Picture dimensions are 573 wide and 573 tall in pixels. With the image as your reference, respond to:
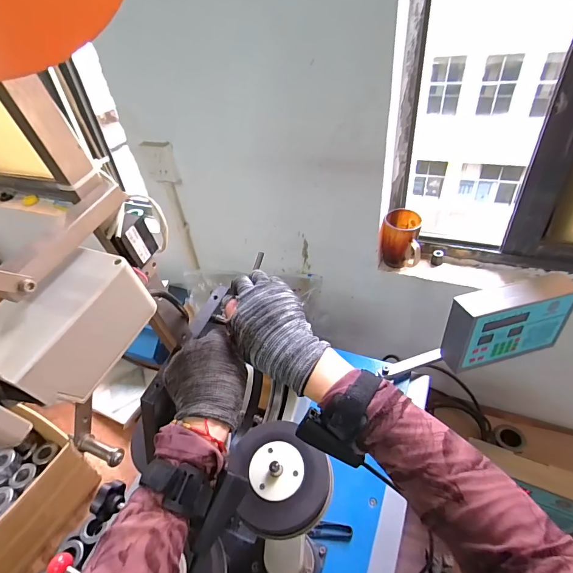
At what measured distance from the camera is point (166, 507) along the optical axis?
0.948 ft

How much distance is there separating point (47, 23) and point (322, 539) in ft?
3.796

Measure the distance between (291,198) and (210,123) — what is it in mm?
258

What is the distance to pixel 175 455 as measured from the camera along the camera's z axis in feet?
1.029

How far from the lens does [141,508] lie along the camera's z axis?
0.941 feet

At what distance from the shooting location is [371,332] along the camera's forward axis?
96.2 cm

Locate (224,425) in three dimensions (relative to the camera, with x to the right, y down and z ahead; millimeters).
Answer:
(-58, 131, 341)

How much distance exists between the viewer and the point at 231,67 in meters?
0.769

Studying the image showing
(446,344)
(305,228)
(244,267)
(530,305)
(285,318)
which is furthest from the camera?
(244,267)

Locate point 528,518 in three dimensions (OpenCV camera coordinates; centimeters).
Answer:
(17.6, 16.8, 26.3)

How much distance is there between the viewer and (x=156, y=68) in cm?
80.2

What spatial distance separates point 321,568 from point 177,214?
84.3 centimetres

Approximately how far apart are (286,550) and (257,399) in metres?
0.230

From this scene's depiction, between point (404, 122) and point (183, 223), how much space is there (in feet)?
1.992

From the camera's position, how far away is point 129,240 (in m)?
0.299

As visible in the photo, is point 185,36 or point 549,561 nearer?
point 549,561

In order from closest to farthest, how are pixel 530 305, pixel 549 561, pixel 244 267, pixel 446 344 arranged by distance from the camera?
pixel 549 561
pixel 530 305
pixel 446 344
pixel 244 267

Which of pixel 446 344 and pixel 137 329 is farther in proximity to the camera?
pixel 446 344

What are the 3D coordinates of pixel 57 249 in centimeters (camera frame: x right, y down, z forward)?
(-15.6, -2.5, 24.9)

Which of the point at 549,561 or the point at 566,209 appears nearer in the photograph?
the point at 549,561

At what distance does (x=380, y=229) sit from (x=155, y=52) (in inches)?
23.97

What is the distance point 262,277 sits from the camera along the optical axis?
0.407 meters

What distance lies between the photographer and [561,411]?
90.6 cm
